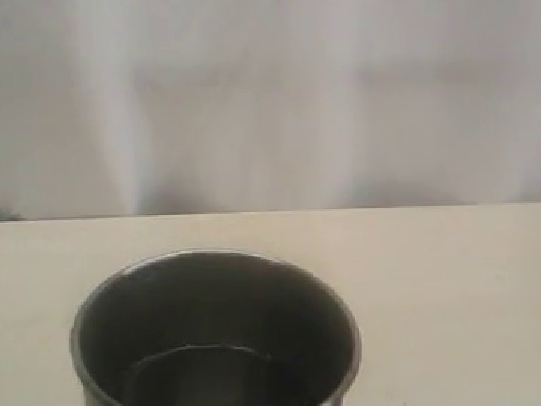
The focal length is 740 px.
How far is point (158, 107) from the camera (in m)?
0.555
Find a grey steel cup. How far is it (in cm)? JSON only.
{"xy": [215, 357], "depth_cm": 27.9}
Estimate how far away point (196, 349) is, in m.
0.278
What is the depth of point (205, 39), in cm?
53.9
